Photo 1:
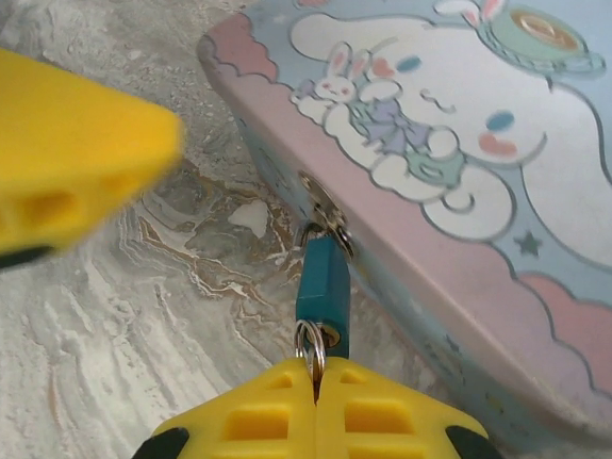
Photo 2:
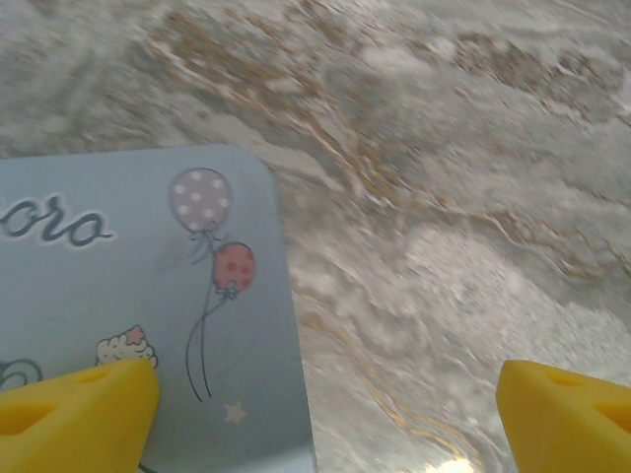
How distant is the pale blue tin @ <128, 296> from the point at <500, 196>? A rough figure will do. about 0.19 m
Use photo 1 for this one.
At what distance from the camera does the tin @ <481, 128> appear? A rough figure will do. about 0.11 m
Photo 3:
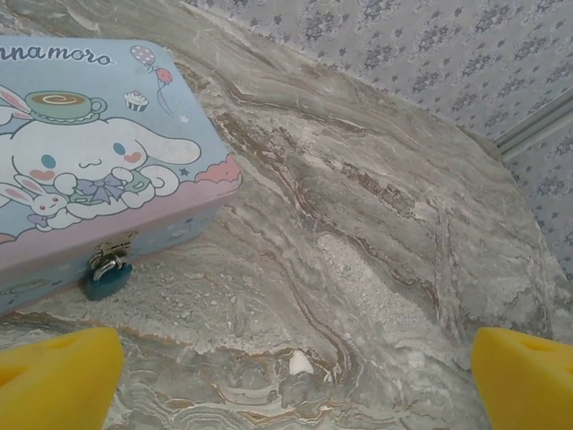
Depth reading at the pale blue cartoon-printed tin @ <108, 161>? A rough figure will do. about 0.19 m
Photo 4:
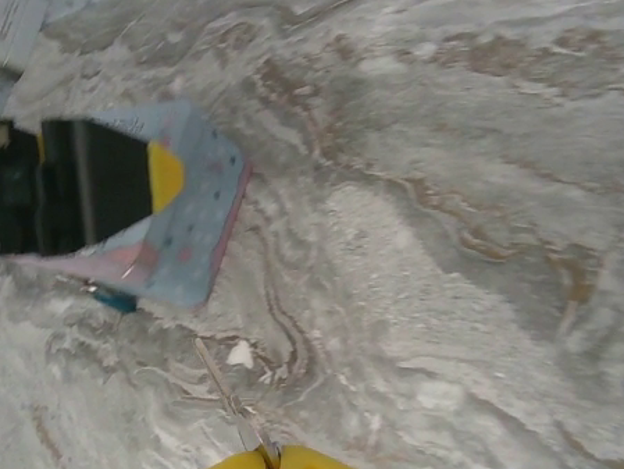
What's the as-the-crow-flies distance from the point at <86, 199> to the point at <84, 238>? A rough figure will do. about 0.02 m
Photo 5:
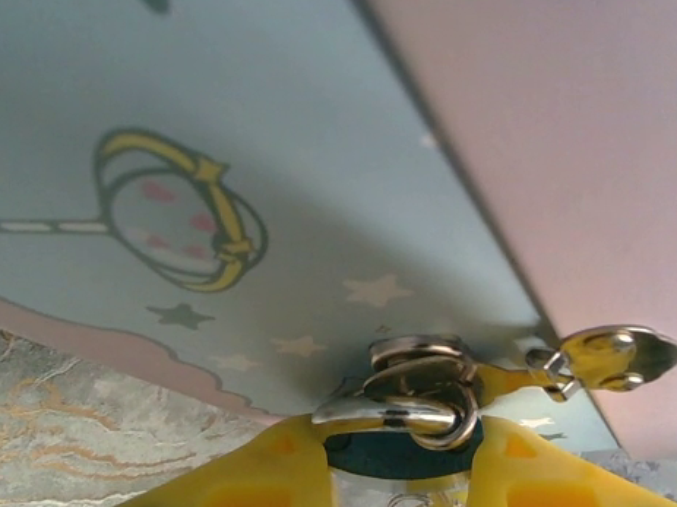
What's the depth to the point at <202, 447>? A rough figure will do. about 0.16 m
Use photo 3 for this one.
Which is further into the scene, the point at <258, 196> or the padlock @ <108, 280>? the point at <258, 196>
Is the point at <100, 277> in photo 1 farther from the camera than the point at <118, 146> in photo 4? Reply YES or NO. NO
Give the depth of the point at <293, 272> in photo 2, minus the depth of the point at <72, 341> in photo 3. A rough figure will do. 0.10 m
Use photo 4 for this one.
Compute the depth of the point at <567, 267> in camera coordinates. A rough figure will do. about 0.27 m
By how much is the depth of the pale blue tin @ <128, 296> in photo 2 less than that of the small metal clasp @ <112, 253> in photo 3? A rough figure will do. 0.09 m
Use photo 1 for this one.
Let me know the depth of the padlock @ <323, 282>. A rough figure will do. about 0.10 m
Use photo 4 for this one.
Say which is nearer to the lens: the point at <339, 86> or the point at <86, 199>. the point at <86, 199>
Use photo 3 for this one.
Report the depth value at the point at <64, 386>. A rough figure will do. about 0.07 m
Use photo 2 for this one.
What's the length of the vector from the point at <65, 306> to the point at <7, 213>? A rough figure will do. about 0.03 m
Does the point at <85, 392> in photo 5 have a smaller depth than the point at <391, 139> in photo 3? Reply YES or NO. YES
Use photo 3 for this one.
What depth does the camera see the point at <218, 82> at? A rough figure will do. about 0.38 m
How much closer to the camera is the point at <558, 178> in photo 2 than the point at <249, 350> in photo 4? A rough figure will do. 0.13 m
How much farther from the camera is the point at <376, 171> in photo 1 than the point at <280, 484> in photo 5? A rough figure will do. 0.04 m
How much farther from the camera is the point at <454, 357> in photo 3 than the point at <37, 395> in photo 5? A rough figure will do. 0.25 m
